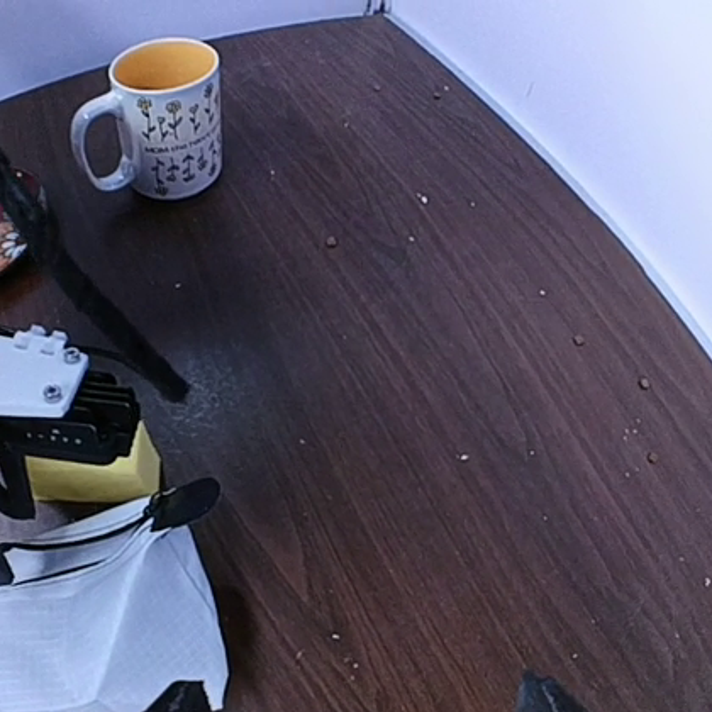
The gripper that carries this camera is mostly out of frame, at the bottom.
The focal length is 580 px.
fingertip-to-patterned mug seen at x=163, y=100 lateral offset: Left: 14.4 centimeters.
the white pouch seen at x=46, y=661 observed depth: 24.2 centimeters.
the yellow sponge block seen at x=133, y=475 z-depth: 31.6 centimeters.
left/right shift for the white pouch seen at x=46, y=661: Left: 15.7 centimeters.
the patterned mug seen at x=163, y=100 forward offset from fingertips along the gripper's pointing direction: 36.4 centimeters.
left or right from the fingertips to the yellow sponge block seen at x=133, y=475: Left.
